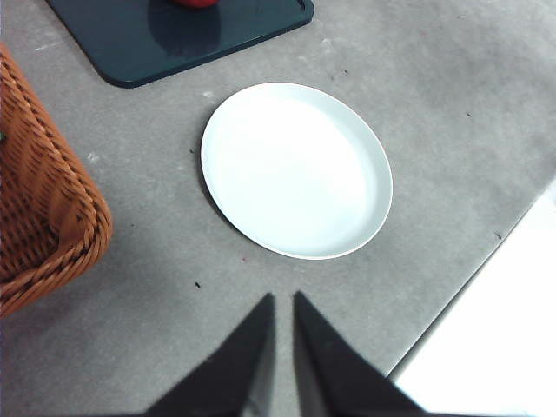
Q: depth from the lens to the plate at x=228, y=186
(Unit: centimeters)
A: 34.9 centimeters.
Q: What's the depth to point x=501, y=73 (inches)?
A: 21.9 inches.
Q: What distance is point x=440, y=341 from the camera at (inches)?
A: 13.9 inches.
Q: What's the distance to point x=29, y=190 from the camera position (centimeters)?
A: 29.0 centimeters.
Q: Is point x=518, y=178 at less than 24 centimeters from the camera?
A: No.
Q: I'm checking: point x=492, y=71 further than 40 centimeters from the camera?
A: Yes.
